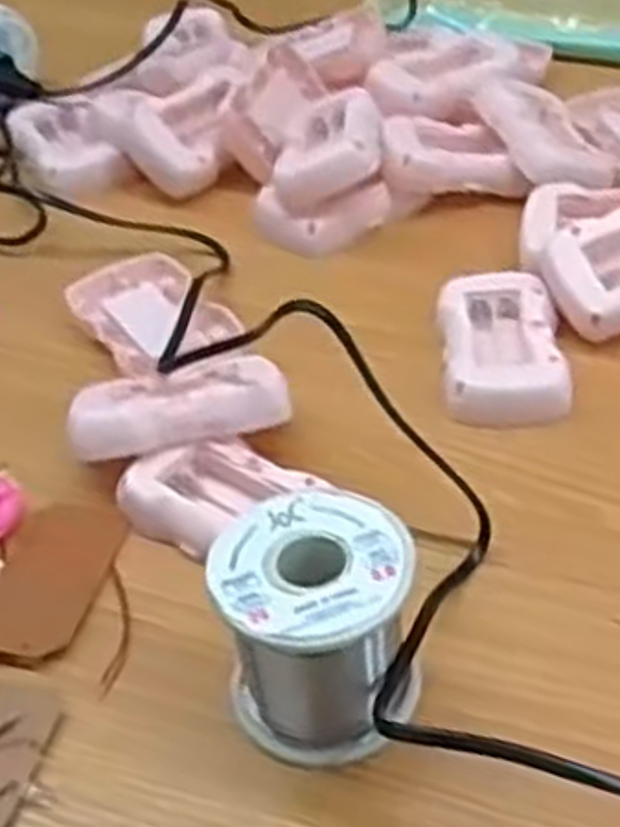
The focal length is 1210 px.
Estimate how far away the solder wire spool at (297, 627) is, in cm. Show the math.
Endpoints: (310, 489), (310, 766)
Physical span: about 8.8 cm
Span in the image = 766 - 489 = 277 px
Depth = focal length * physical span / span in the image = 1210 * 8.8 / 277 = 38.4 cm
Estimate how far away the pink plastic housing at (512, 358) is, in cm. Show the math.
Endpoints: (504, 271), (504, 428)
Physical span: about 6.8 cm
Span in the image = 428 - 271 = 157 px
Depth = focal length * physical span / span in the image = 1210 * 6.8 / 157 = 52.4 cm
